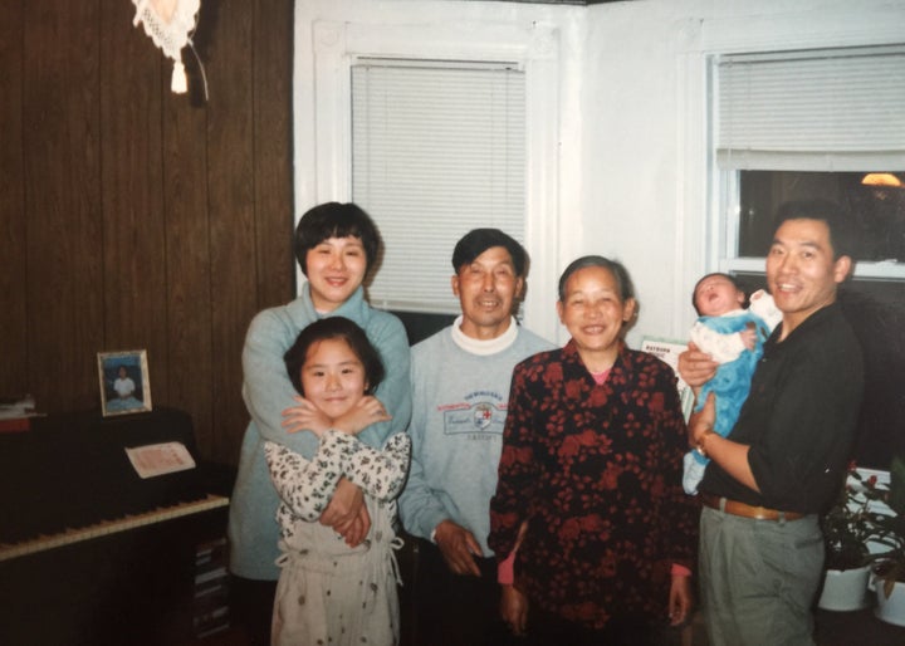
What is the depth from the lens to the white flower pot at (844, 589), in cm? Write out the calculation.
Edges: (821, 589), (867, 589)
Physical size parallel to the image plane ≈ 16.0 cm
Apparent size = 867 - 821 = 46 px
Focal length ≈ 650 px
Depth = focal length * physical size / apparent size = 650 * 16.0 / 46 = 226.1 cm
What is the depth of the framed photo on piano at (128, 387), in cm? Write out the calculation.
Edges: (121, 351), (127, 414)
Physical size parallel to the image plane ≈ 22.1 cm
Apparent size = sqrt((127 - 121)^2 + (414 - 351)^2) = 63 px
Depth = focal length * physical size / apparent size = 650 * 22.1 / 63 = 228.0 cm
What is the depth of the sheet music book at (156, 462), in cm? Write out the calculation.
Edges: (131, 465), (191, 455)
Physical size parallel to the image plane ≈ 20.0 cm
Apparent size = sqrt((191 - 131)^2 + (465 - 455)^2) = 61 px
Depth = focal length * physical size / apparent size = 650 * 20.0 / 61 = 213.1 cm
